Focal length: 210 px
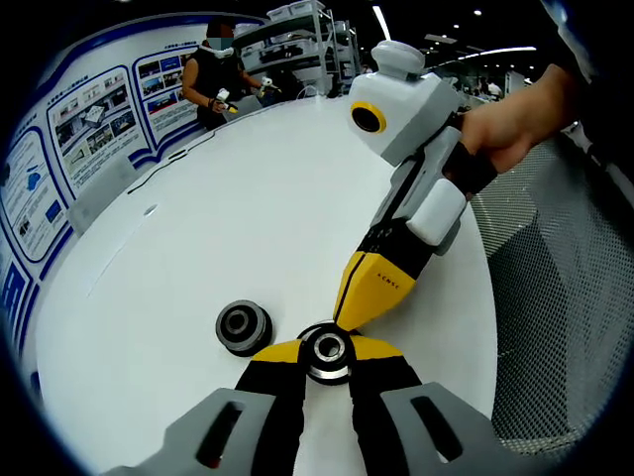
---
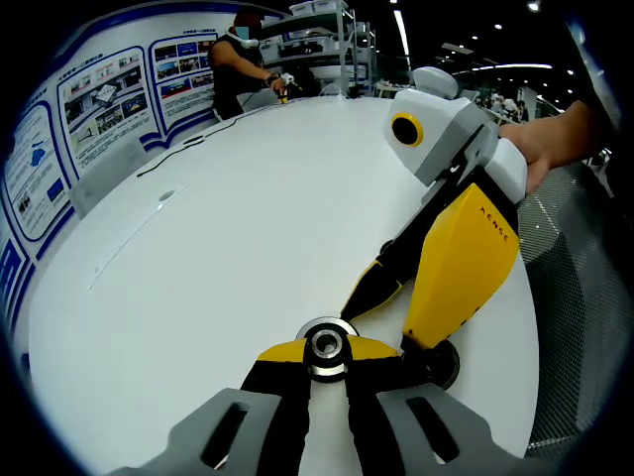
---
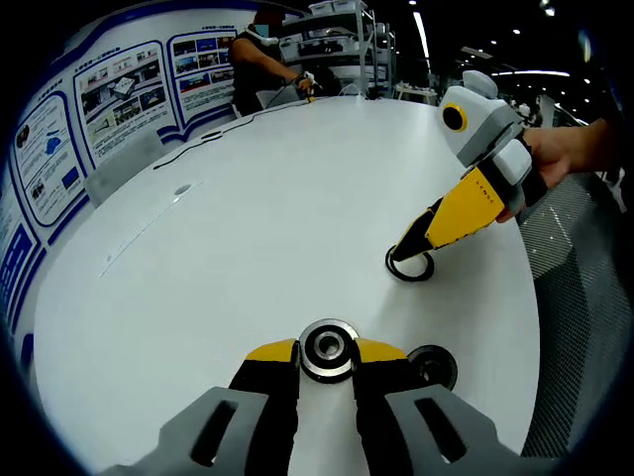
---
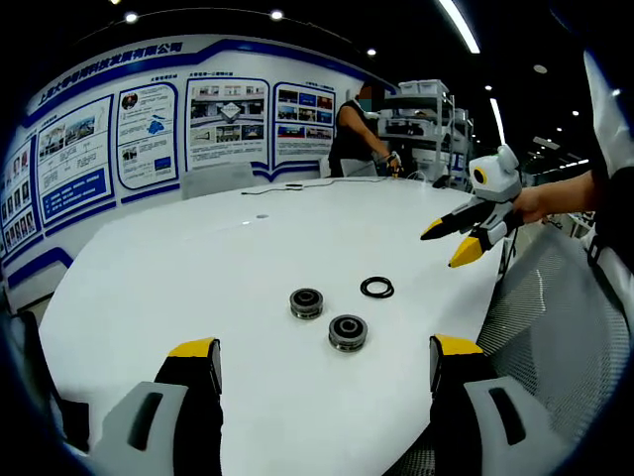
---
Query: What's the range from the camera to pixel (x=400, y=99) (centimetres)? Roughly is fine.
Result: 207
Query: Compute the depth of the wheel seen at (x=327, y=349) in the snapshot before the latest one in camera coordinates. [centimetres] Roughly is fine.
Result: 12
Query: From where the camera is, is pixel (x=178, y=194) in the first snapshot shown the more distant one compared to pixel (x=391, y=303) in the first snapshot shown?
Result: Yes.
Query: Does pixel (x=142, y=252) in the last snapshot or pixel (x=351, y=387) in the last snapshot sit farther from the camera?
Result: pixel (x=142, y=252) in the last snapshot
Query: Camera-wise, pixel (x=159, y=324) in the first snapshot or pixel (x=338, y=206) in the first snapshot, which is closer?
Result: pixel (x=159, y=324) in the first snapshot
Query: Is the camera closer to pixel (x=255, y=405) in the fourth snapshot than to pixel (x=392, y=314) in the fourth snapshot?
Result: Yes.
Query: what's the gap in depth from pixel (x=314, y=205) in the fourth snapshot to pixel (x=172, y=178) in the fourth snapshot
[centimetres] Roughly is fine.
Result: 90
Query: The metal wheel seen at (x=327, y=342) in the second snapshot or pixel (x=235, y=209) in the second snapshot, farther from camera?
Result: pixel (x=235, y=209) in the second snapshot
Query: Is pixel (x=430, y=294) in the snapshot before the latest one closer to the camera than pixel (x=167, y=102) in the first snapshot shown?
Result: Yes.
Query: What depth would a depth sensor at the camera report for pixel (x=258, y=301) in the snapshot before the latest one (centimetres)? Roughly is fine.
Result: 17
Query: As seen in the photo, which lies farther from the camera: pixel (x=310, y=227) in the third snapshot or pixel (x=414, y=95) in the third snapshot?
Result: pixel (x=414, y=95) in the third snapshot
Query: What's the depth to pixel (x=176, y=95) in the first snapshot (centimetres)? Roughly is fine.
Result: 145
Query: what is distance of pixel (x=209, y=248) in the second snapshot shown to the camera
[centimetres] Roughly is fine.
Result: 22
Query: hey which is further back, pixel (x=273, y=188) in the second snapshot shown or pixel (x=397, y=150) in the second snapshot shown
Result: pixel (x=273, y=188) in the second snapshot shown
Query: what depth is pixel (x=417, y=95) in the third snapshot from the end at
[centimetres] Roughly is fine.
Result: 11
